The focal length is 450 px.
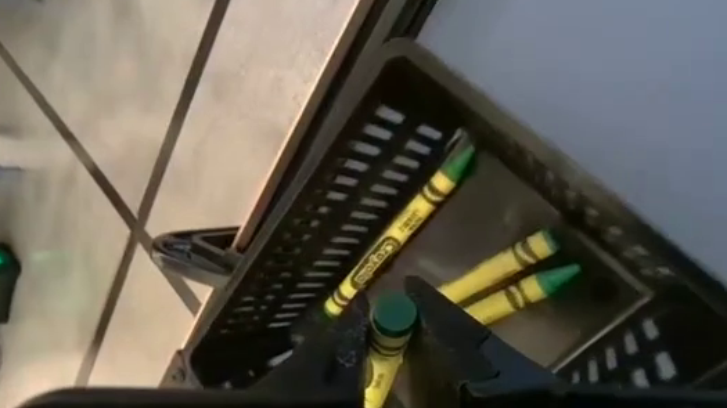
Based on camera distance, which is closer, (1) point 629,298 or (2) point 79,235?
(1) point 629,298

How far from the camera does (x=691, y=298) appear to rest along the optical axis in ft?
0.318

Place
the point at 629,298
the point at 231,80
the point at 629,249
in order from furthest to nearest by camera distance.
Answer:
the point at 231,80
the point at 629,298
the point at 629,249

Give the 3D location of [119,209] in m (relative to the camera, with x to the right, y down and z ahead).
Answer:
(-1.045, 0.023, 1.860)

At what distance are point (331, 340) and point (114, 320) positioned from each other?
219.3 cm

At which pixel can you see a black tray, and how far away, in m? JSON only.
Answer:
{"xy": [614, 270], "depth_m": 0.140}

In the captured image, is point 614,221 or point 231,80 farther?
point 231,80

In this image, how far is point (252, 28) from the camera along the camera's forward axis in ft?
4.607

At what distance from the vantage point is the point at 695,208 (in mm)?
134

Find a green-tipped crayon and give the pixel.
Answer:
(387,334)

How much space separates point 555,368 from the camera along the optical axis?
14.9 centimetres

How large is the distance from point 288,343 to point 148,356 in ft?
6.065

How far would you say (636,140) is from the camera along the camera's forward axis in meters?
0.142

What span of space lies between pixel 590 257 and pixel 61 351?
2.758 meters

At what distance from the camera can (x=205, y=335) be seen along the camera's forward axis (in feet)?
0.566

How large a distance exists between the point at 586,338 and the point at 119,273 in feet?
6.797

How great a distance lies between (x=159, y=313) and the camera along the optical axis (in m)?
1.700

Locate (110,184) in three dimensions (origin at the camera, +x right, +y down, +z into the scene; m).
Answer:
(-1.116, -0.086, 1.912)

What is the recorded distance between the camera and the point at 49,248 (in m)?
2.257
